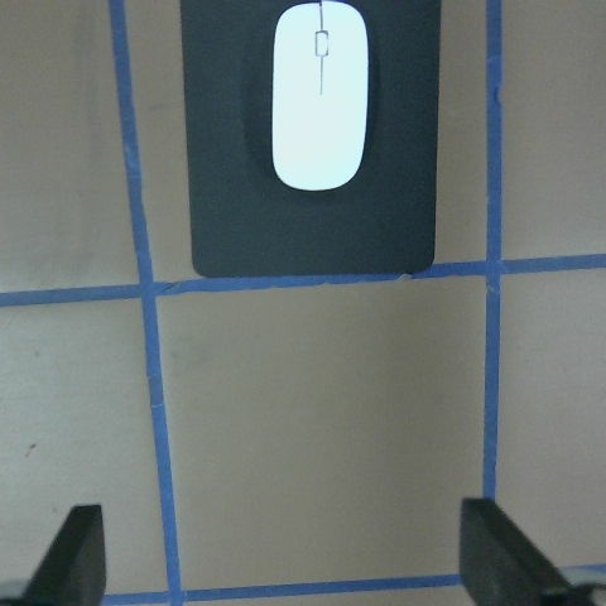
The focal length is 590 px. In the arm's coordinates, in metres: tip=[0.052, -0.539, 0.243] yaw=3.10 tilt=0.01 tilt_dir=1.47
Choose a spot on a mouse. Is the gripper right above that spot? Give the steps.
Mouse: pixel (320, 95)
Spot straight below the gripper: (253, 341)
Offset right in the picture ≈ 0.044 m
Offset up in the picture ≈ 0.160 m
Picture right, in the arm's axes = (cos(yaw), sin(yaw)) = (cos(3.10), sin(3.10)) = (-0.999, 0.042)
Picture up, in the arm's axes = (-sin(yaw), cos(yaw)) = (-0.042, -0.999)
Move = offset right · picture right + offset up · picture up = 0.044 · (-0.999, 0.042) + 0.160 · (-0.042, -0.999) = (-0.051, -0.158) m
Target = tip + move = (0.052, -0.539) + (-0.051, -0.158) = (0.001, -0.697) m
Length of the move = √((-0.051)² + (-0.158)²) = 0.166 m
Lined up (within 0.02 m)? 0.166 ≥ 0.02, so no
